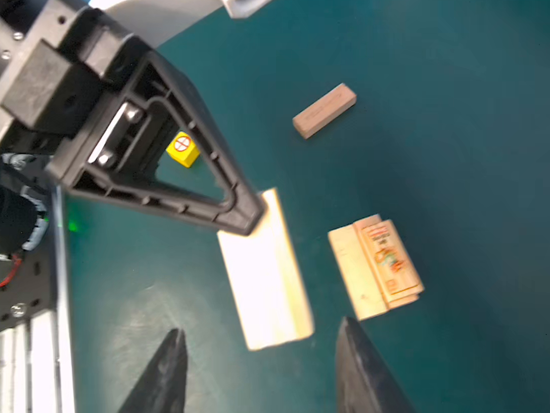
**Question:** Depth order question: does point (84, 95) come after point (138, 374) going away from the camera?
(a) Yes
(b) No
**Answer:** b

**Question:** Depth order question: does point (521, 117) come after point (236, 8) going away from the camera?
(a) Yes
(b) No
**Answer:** a

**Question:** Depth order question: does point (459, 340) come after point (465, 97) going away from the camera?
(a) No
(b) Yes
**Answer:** a

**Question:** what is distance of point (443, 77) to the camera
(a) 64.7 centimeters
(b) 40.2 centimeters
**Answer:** b

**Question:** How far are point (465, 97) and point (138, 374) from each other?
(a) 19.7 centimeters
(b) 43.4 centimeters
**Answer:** b

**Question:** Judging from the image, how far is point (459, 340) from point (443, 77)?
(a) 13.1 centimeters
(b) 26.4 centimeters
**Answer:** b

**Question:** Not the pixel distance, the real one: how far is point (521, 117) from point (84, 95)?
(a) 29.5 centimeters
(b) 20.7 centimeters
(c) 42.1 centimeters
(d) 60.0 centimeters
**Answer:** c

